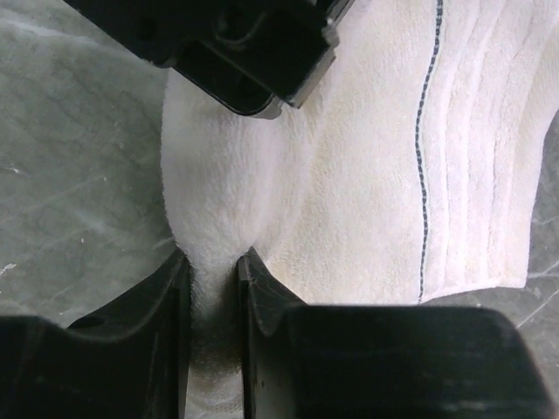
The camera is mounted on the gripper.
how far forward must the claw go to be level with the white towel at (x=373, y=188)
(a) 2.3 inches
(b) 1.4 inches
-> b
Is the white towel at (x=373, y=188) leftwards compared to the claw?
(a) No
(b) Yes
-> a
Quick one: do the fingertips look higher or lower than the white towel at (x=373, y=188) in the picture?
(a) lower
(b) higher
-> a
